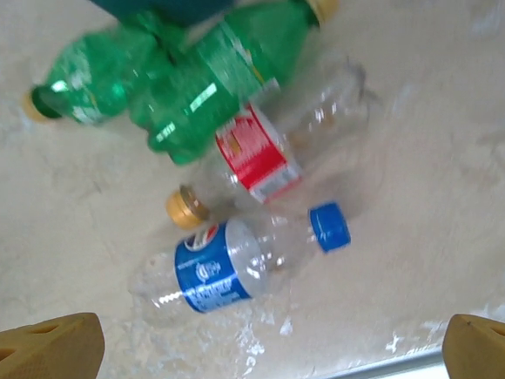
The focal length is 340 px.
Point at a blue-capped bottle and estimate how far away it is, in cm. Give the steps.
Position in the image: (239, 260)
Endpoints: (226, 221), (252, 298)
Apparent span = sqrt((252 - 226)**2 + (298 - 221)**2) = 81 px
Real span ~ 5.3 cm
Depth = focal length * real span / apparent span = 340 * 5.3 / 81 = 22.2 cm
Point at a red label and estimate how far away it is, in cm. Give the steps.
Position in the image: (252, 154)
Endpoints: (233, 118), (280, 191)
Apparent span = sqrt((280 - 233)**2 + (191 - 118)**2) = 87 px
Real span ~ 5.5 cm
Depth = focal length * real span / apparent span = 340 * 5.5 / 87 = 21.5 cm
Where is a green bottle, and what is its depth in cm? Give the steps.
Position in the image: (248, 54)
Endpoints: (207, 33), (262, 93)
Apparent span = sqrt((262 - 207)**2 + (93 - 33)**2) = 81 px
Real span ~ 5.1 cm
Depth = focal length * real span / apparent span = 340 * 5.1 / 81 = 21.4 cm
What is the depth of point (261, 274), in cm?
22.3
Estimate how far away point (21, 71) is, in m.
0.343
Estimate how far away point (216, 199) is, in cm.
24.0
